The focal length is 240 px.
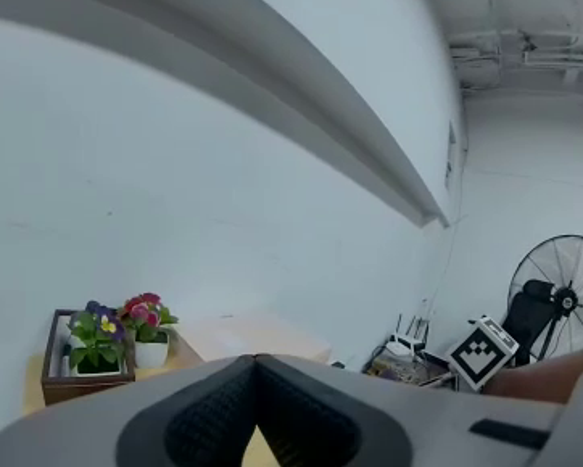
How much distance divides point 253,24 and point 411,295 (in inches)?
94.35

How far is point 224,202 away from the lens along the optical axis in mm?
564

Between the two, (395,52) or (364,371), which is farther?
(364,371)

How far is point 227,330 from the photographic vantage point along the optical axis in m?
0.533

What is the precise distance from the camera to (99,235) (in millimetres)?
363

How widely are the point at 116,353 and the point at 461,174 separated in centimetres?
307.9

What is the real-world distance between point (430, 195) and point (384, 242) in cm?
48.6

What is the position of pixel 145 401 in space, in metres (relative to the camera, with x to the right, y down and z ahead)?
(-0.046, 0.056, 0.061)

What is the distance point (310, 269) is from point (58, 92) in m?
0.849

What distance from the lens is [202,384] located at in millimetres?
77

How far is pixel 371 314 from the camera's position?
4.837 feet

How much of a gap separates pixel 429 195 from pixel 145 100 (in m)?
1.624

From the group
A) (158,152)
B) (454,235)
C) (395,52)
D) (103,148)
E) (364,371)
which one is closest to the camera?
(103,148)

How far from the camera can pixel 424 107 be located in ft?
3.807

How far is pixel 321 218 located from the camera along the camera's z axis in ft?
2.883

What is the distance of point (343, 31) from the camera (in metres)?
0.551

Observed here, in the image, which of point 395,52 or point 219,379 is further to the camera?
point 395,52

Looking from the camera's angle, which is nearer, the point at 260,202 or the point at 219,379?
the point at 219,379

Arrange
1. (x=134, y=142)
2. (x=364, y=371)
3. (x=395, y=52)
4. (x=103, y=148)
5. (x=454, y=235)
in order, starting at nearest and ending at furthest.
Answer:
(x=103, y=148), (x=134, y=142), (x=395, y=52), (x=364, y=371), (x=454, y=235)

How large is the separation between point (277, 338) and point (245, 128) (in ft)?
1.731

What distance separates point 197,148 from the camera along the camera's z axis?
1.603 feet

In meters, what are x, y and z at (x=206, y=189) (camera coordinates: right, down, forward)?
(-0.190, -0.102, 0.524)

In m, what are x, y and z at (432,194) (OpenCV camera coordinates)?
(0.902, -0.251, 1.477)
